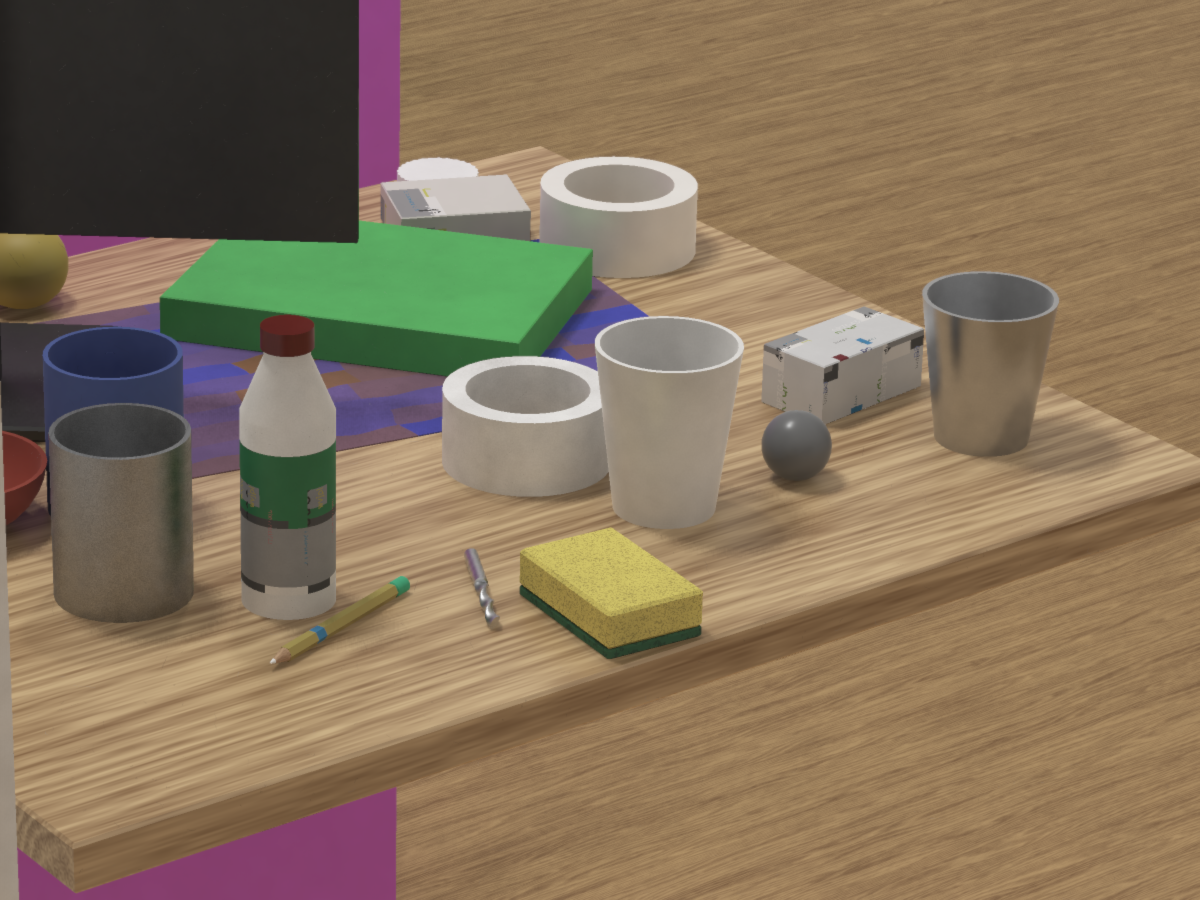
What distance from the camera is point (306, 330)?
91.78 inches

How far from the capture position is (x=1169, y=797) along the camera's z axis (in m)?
3.832

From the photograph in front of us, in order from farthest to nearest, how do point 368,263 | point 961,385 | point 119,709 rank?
1. point 368,263
2. point 961,385
3. point 119,709

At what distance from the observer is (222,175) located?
2.608 meters

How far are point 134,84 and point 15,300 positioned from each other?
24.6 cm

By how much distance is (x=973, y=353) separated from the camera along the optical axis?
8.451 feet

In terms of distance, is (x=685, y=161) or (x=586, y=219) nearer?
(x=586, y=219)

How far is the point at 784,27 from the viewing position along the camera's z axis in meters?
5.842

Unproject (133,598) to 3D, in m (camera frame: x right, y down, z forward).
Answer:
(-0.260, 0.083, 2.368)

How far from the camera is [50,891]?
3.319 meters

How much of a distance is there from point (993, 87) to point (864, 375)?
3019mm

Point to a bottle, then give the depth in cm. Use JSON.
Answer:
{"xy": [287, 478], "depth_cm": 234.6}

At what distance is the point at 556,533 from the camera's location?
2.495 m

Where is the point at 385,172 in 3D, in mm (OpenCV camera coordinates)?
(-166, -215, 3281)

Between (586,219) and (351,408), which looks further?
(586,219)

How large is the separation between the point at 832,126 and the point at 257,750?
3320 mm

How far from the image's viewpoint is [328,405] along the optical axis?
2.350 meters

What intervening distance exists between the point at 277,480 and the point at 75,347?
217 mm
